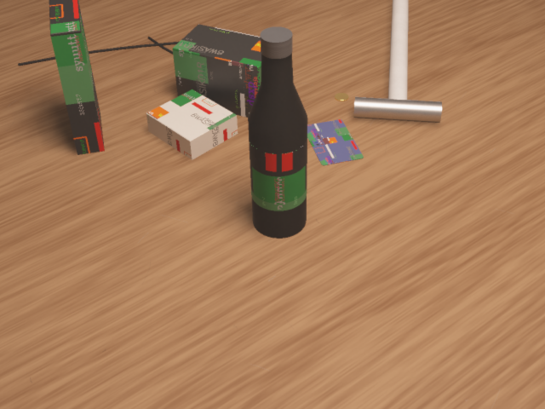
<question>what depth is the bottle near (278, 142) at
(Unit: cm) Don't use digits.</question>
<answer>seventy-seven centimetres</answer>
<question>Range to the point at (94, 109) in cm? Don't use digits.</question>
<answer>ninety-four centimetres</answer>
<question>Next: the point at (165, 44) or the point at (86, 83), which is closer to the camera?</question>
<answer>the point at (86, 83)</answer>
<question>Distance from the bottle near (278, 142) to the box near (192, 123) in cm? Don't use digits.</question>
<answer>twenty-three centimetres</answer>
<question>Please tell me the depth of the point at (359, 367) as seen from the camera. (Unit: cm) Don't use digits.</question>
<answer>seventy-two centimetres</answer>
<question>The point at (400, 116) is less than 40 centimetres from camera, true?</question>
<answer>no</answer>
<question>Is it the point at (396, 14) or the box near (192, 123) that's farther from the camera?</question>
<answer>the point at (396, 14)</answer>
